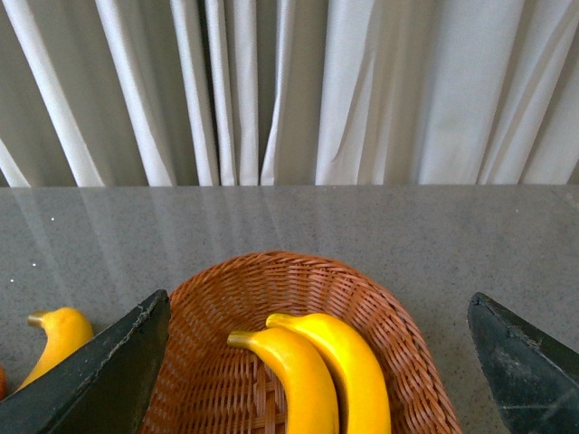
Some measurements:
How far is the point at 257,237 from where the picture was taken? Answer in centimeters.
Approx. 51.5 centimeters

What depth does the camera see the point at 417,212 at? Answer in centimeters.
Approx. 55.9 centimeters

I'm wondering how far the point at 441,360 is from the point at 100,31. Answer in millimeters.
Approx. 637 millimeters

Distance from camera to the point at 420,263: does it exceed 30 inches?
No

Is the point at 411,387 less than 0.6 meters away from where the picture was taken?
Yes

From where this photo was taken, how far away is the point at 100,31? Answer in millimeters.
Approx. 542 millimeters

